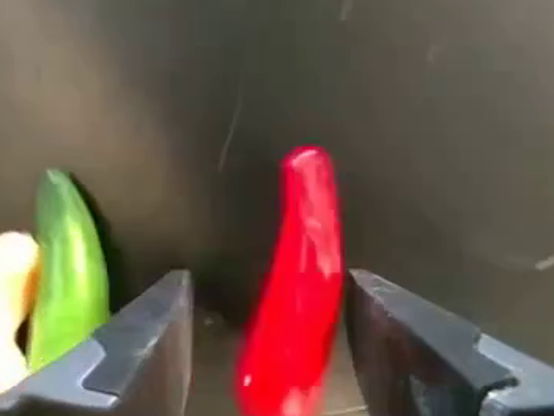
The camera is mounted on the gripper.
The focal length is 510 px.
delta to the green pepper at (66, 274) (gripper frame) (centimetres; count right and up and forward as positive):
-4, 1, 0
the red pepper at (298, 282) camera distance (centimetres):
10
